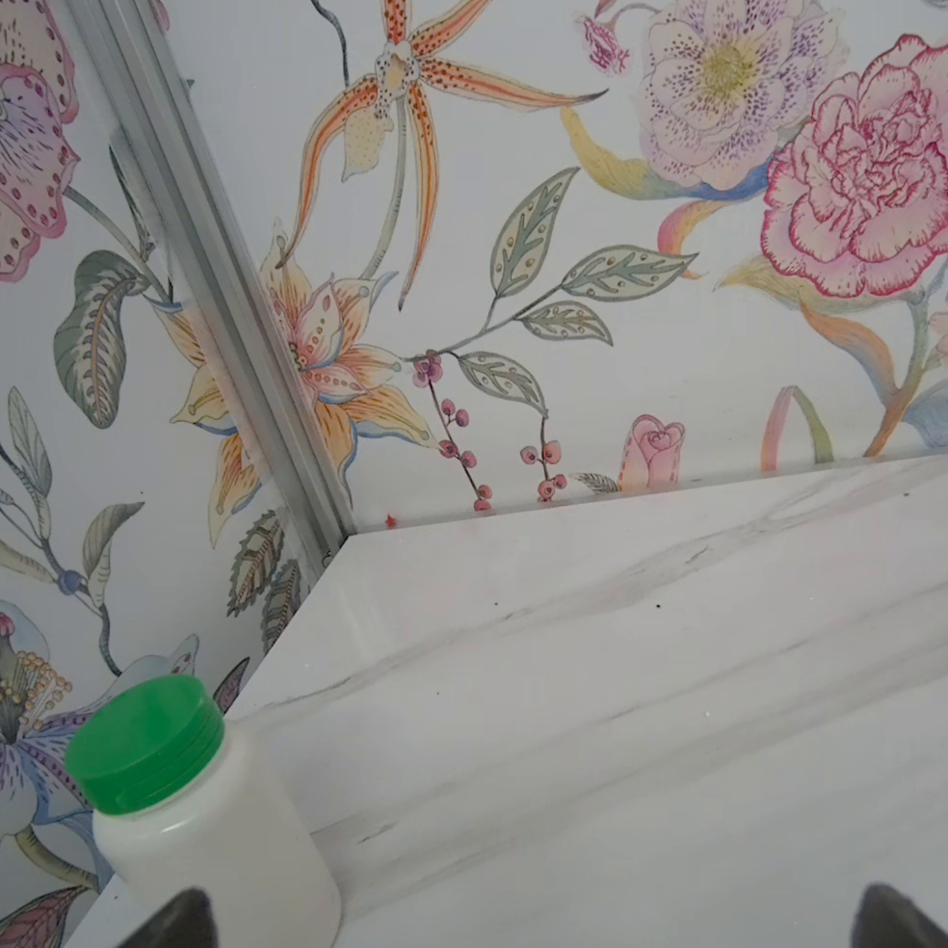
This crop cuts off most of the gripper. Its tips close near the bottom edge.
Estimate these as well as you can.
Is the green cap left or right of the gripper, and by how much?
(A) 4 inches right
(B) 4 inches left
(B)
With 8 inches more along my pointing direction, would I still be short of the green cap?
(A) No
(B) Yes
(A)
